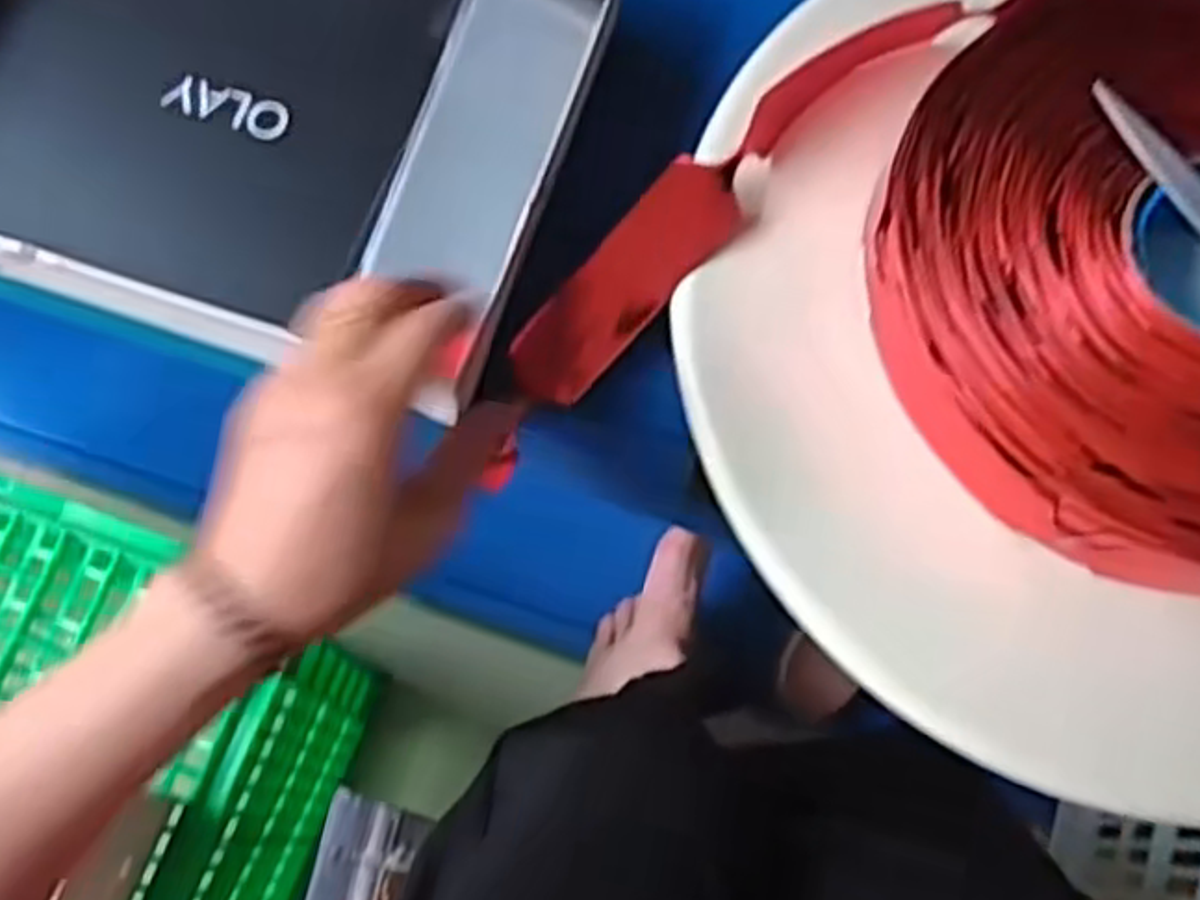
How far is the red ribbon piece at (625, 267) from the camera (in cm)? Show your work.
Edge pixels: (730, 171), (518, 395)
Actual span: about 12.9 cm
Span in the image = sqrt((730 - 518)^2 + (395 - 171)^2) = 308 px
Focal length: about 1150 px
Distance = focal length * actual span / span in the image = 1150 * 12.9 / 308 = 48.2 cm
